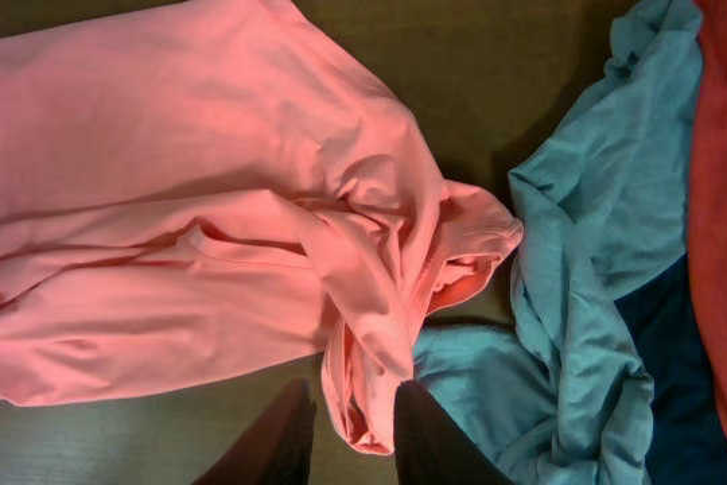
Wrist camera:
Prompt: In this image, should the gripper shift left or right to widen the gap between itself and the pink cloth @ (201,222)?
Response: Right

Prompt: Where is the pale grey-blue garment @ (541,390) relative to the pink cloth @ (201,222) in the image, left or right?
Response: Right

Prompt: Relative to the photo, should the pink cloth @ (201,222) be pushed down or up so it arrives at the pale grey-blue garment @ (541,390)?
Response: Down

